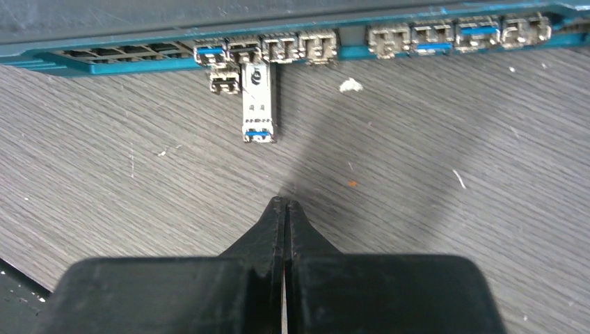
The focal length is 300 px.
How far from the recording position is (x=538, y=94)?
0.13 metres

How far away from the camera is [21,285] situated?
0.19 meters

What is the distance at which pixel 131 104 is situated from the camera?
16.4 cm

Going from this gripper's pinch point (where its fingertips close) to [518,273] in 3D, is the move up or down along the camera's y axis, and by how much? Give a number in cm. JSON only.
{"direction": "down", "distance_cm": 2.9}

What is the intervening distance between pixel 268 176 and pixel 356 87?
0.06 meters

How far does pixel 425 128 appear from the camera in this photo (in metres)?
0.14

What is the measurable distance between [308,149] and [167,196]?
0.08 metres

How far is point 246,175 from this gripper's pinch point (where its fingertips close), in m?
0.03

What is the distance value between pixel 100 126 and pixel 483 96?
19.6cm

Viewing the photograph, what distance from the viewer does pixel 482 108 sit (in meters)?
0.13

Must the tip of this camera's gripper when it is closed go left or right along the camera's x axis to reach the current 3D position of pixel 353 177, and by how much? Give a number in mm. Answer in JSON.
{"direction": "right", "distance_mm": 33}

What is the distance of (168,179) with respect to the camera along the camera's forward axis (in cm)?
16.4

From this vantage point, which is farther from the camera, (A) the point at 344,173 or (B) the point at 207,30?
(A) the point at 344,173

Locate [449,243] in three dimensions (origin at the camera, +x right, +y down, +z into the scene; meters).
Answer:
(0.073, 0.034, 0.139)

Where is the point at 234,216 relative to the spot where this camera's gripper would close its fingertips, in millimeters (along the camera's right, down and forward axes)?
(-27, 6, 9)

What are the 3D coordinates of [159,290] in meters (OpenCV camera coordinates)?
(-0.014, 0.013, 0.032)

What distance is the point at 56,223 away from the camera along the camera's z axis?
18.1cm

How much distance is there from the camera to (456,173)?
13.6 centimetres

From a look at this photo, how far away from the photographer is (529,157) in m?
0.13

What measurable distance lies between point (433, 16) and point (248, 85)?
75mm

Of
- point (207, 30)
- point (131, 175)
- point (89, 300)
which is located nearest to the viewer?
point (89, 300)

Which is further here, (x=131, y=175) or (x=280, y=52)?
(x=131, y=175)

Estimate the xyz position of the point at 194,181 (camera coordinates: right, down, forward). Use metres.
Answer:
(-0.052, 0.006, 0.161)

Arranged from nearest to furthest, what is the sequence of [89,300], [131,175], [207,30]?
1. [89,300]
2. [207,30]
3. [131,175]

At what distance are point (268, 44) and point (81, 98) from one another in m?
0.12

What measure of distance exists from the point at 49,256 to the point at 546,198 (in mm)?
270

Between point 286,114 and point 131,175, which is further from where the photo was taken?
point 131,175
